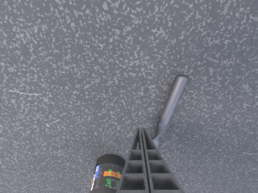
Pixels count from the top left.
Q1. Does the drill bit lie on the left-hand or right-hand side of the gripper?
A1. Confirmed: right.

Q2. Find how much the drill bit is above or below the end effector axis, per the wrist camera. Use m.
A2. It's 0.019 m up.

